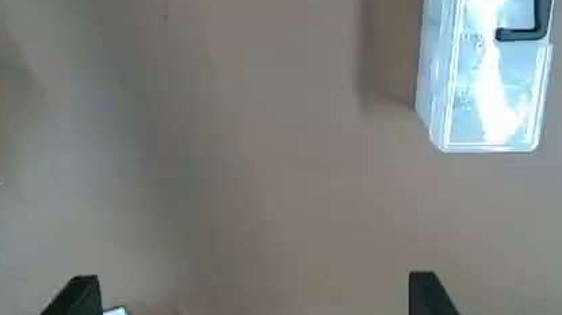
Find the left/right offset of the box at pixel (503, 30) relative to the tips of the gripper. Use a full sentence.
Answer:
I need to move sideways to line up with the box at pixel (503, 30), and the move is 21.4 cm right.
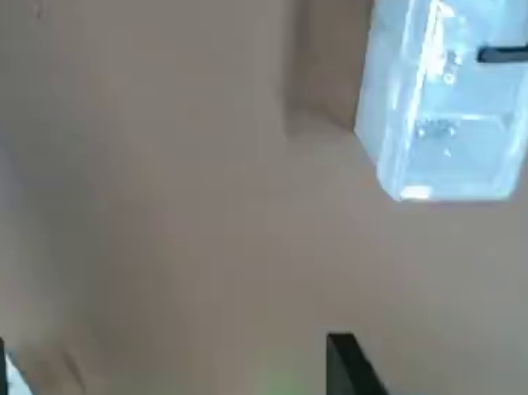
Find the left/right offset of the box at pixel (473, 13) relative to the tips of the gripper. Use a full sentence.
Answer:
I need to move sideways to line up with the box at pixel (473, 13), and the move is 21.0 cm right.
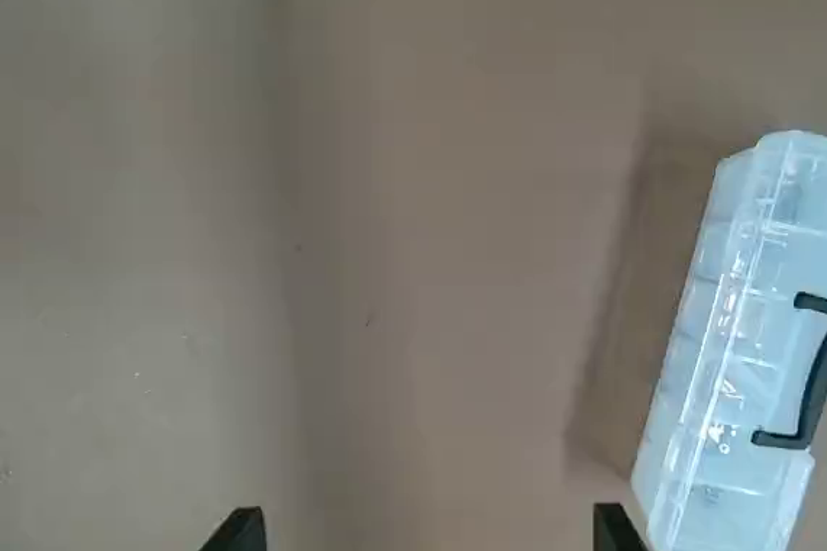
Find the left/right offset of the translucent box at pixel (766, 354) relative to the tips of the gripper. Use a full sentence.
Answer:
I need to move sideways to line up with the translucent box at pixel (766, 354), and the move is 25.6 cm right.
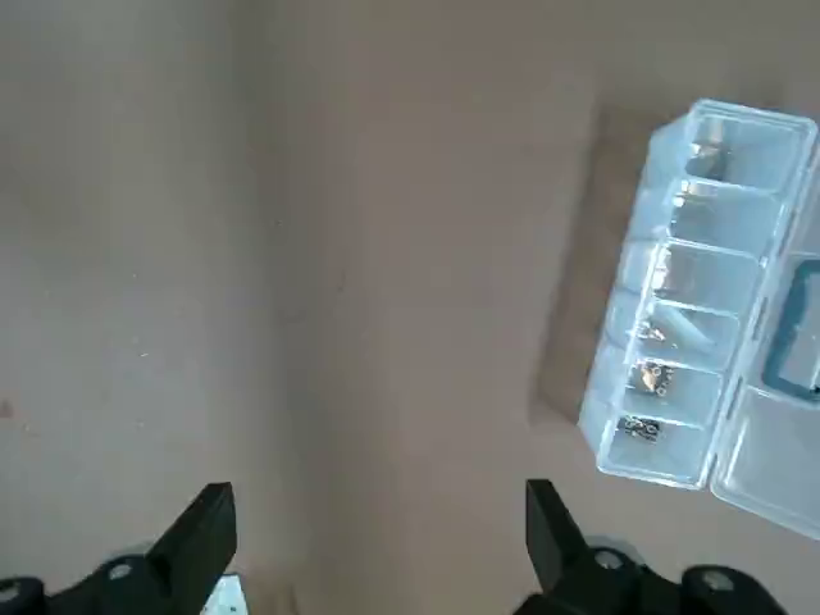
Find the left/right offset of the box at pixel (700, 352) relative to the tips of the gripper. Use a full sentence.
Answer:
I need to move sideways to line up with the box at pixel (700, 352), and the move is 28.0 cm right.
